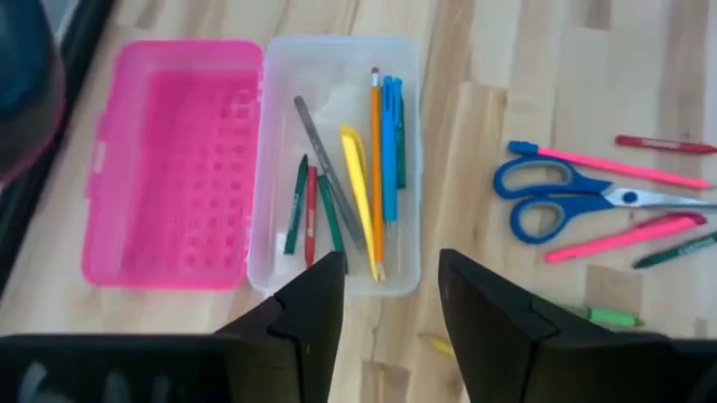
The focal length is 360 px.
the orange pencil along-axis offset from the fingertips (mm) = 189
the red crayon at pixel (309,242) left/right of gripper = left
forward distance from the gripper tips along the gripper's pointing direction to the red crayon at pixel (309,242) (mm) = 182
the blue pen at pixel (389,172) forward separation from the gripper tips along the gripper's pointing direction (mm) = 205
the yellow highlighter at pixel (352,143) depth along approach from the jaw tips (mm) = 219
L/R of the yellow highlighter at pixel (352,143) w.r.t. gripper = left
